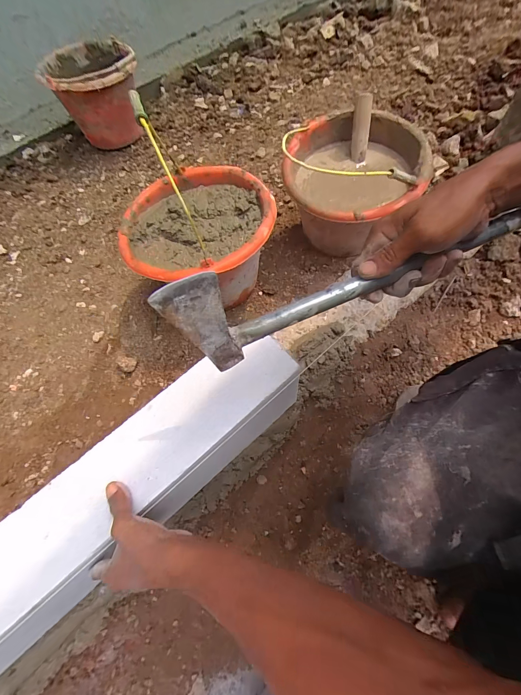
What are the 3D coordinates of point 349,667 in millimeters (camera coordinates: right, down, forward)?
(50, 181, 171)

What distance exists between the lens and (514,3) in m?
1.126

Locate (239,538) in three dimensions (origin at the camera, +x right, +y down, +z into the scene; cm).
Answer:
(-3.4, 31.1, 49.1)

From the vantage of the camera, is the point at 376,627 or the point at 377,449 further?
the point at 377,449

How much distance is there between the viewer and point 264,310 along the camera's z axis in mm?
673

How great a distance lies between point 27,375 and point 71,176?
2.108ft

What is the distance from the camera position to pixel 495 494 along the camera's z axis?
0.730ft

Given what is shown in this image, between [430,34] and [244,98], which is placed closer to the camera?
[244,98]

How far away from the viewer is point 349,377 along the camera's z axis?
0.590m

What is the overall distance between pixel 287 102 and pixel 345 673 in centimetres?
125.8

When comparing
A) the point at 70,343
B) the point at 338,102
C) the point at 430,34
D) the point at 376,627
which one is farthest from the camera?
the point at 430,34

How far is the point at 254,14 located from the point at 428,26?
0.661 m

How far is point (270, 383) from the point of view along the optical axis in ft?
1.269

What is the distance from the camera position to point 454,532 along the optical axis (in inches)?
8.79

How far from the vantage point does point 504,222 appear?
27.4cm

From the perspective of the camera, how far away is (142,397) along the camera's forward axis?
621 millimetres

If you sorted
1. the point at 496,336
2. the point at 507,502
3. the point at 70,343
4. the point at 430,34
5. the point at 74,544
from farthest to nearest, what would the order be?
the point at 430,34, the point at 70,343, the point at 496,336, the point at 74,544, the point at 507,502

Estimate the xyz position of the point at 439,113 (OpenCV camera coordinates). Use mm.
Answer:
(545, -713, 920)

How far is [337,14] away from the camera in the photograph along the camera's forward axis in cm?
119.8

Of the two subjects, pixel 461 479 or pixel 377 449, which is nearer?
pixel 461 479

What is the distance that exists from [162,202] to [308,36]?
110.1 centimetres

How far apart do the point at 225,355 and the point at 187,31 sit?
5.031ft

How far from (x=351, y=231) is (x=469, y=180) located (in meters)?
0.390
